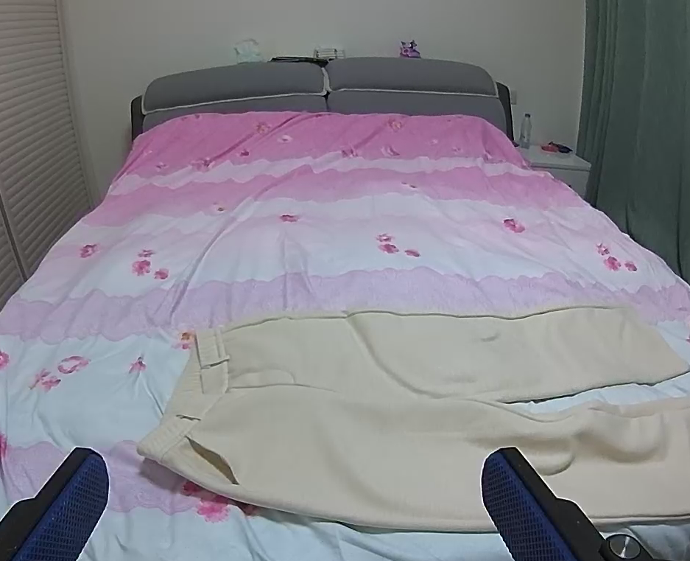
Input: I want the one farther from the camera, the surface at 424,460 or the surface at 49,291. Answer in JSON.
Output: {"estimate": "surface at 49,291"}
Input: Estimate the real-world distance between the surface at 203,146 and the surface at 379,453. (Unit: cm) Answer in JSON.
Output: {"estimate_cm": 137.1}
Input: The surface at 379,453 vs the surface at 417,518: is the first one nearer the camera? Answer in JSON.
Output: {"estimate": false}
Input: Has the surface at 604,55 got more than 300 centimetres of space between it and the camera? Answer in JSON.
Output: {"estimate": false}
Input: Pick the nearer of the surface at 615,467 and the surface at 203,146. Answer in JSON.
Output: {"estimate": "surface at 615,467"}
